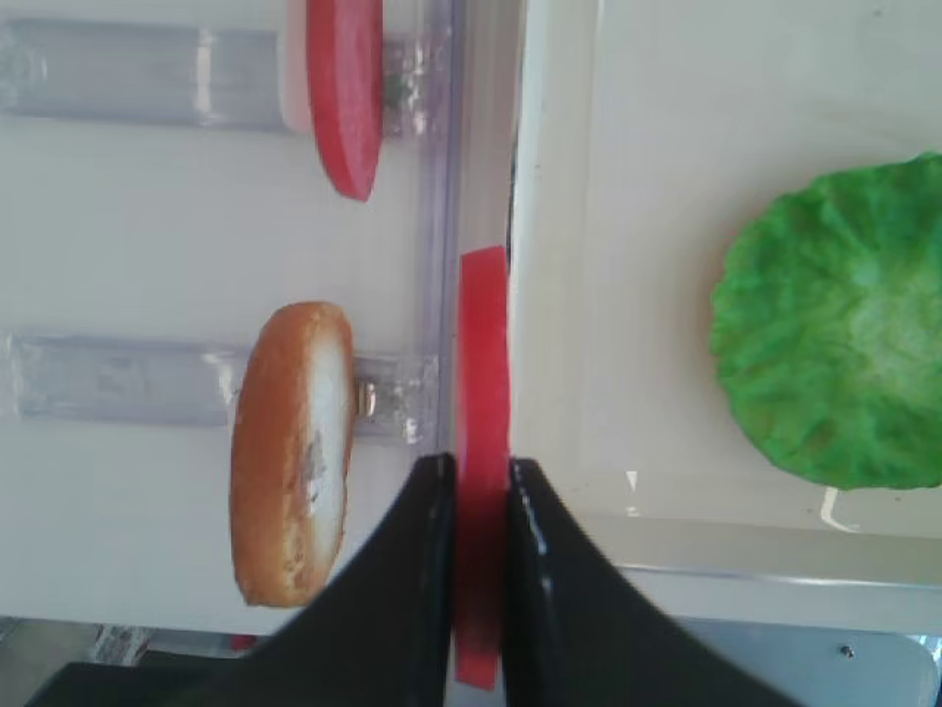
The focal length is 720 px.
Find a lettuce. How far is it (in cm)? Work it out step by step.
Location: (826, 338)
Edges: (826, 176), (826, 483)
Size in the image = 483 - 176 = 307 px
True size ≈ 11.0 cm
Distance = focal length · true size / size in the image = 720 · 11.0 / 307 = 25.8 cm
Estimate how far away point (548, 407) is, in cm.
28.4
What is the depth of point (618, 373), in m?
0.280
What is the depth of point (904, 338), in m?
0.254
